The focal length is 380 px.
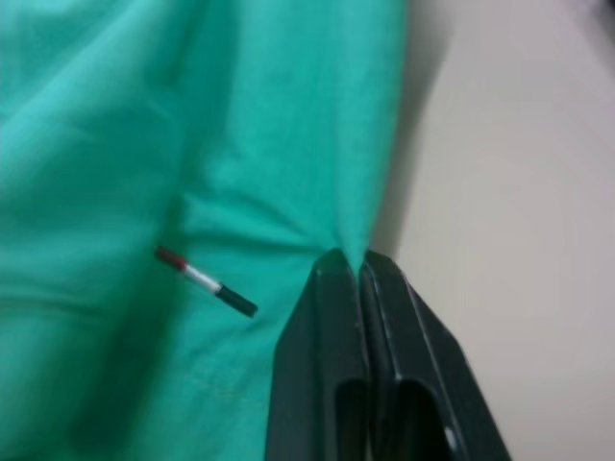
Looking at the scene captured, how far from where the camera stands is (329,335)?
0.209 feet

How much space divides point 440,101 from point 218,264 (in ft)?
0.254

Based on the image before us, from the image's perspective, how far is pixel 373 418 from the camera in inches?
2.50

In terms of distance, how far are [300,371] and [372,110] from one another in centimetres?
6.3

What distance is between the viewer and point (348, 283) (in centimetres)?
7.5

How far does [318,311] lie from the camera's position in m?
0.068

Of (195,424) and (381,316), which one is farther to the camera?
(195,424)

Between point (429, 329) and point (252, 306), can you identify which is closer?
point (429, 329)

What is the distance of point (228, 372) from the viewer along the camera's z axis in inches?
3.71

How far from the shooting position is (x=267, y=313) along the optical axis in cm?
9.8

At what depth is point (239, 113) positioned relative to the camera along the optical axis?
10.9 centimetres

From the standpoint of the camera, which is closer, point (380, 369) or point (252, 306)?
point (380, 369)

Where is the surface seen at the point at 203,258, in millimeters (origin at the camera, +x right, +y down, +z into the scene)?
(-29, 8, 104)

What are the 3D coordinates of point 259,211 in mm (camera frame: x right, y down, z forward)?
(-13, -5, 104)

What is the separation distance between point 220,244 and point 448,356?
2.59 inches

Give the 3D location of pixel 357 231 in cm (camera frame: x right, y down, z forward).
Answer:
(1.1, 0.0, 8.4)

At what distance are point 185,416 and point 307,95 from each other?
89 mm

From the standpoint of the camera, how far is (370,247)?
0.098 metres

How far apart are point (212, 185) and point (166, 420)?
0.062m

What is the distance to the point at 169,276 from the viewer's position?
0.103 meters
